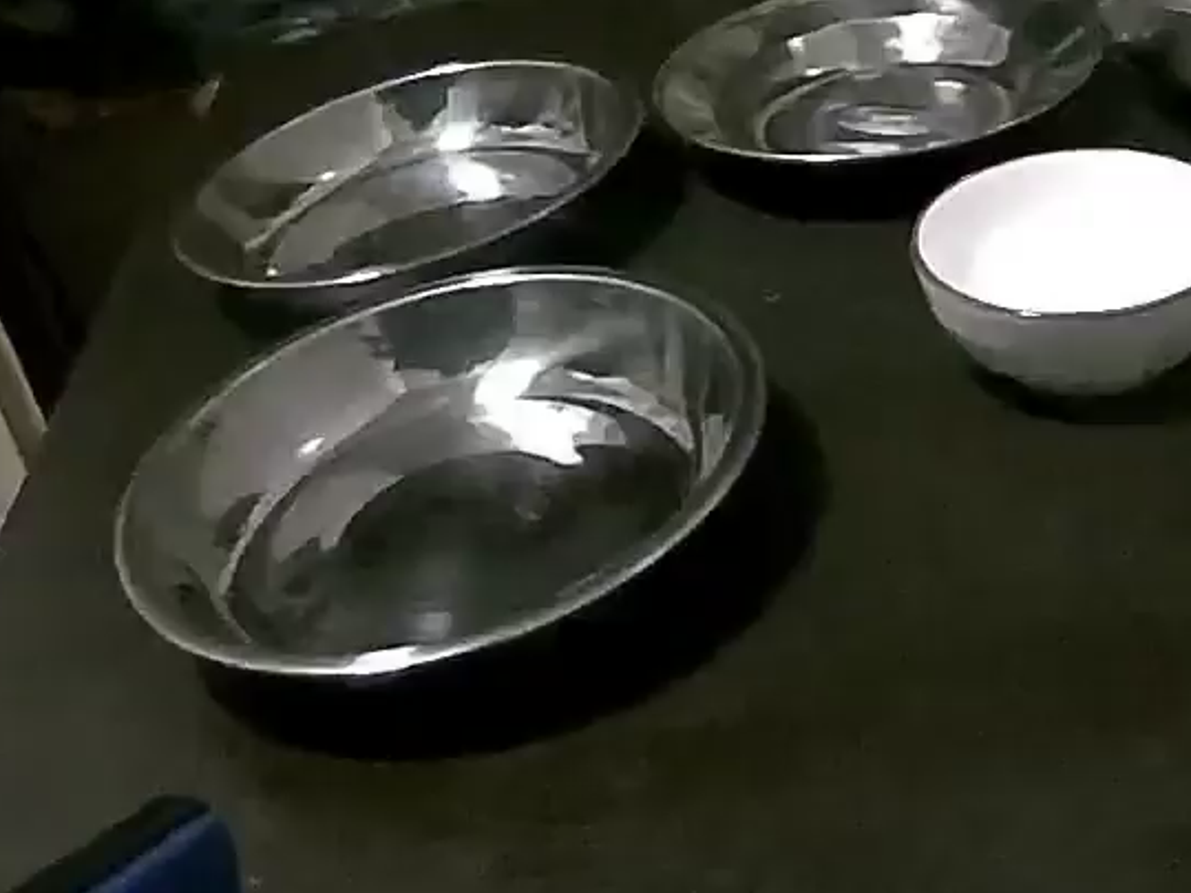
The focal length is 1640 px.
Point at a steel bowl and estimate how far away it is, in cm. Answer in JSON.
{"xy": [451, 465], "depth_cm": 43.0}
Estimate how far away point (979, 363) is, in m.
0.425
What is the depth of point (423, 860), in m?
0.327
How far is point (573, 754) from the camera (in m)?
0.346
